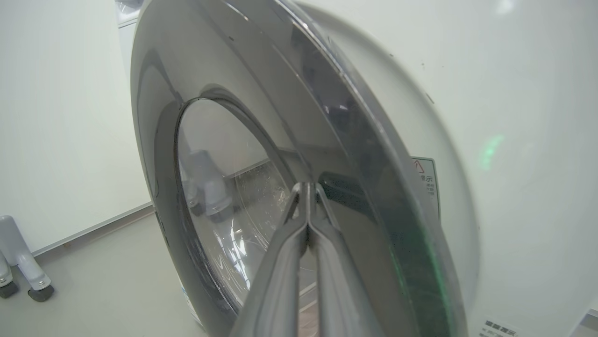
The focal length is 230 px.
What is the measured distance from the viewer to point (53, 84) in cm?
65.7

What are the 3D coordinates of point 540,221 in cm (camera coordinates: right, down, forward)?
(12.8, 2.8, 11.6)

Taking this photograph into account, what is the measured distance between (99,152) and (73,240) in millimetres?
361

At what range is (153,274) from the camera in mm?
728

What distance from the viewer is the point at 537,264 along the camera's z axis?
12.1 cm

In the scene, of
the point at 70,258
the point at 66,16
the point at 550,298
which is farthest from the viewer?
the point at 70,258

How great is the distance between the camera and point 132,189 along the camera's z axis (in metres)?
0.87

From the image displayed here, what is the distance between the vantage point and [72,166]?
719 mm

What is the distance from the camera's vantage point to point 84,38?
66.2cm

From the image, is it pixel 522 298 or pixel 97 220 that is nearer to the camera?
pixel 522 298

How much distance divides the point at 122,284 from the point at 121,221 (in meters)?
0.33

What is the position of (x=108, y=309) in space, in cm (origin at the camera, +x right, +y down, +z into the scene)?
(-52.4, 38.9, 60.7)

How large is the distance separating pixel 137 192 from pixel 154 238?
0.636ft

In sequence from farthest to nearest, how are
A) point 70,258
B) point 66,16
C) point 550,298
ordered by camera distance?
point 70,258 → point 66,16 → point 550,298

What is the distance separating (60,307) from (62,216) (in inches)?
12.00

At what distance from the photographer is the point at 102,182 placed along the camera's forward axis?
79.2 centimetres

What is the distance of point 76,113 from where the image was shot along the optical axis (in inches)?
27.62

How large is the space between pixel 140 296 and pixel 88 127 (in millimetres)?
566

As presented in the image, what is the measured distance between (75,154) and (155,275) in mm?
475

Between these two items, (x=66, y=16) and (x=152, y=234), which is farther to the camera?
(x=152, y=234)

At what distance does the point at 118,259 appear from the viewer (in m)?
0.77

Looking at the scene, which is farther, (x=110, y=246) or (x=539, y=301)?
(x=110, y=246)

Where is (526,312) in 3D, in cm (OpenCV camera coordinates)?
(14.0, 8.9, 13.2)
